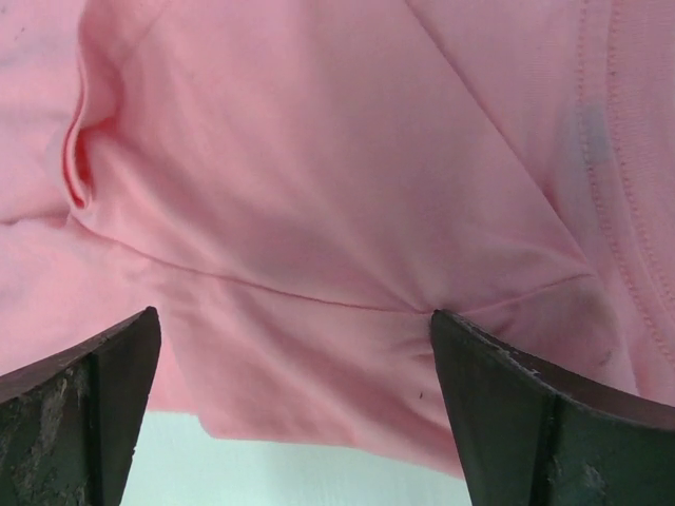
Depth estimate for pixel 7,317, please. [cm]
About 24.7 centimeters

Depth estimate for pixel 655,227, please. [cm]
About 12.9 centimeters

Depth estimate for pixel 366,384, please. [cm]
About 17.5 centimeters

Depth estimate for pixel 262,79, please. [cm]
About 16.4 centimeters

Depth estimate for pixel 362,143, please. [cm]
About 15.7 centimeters

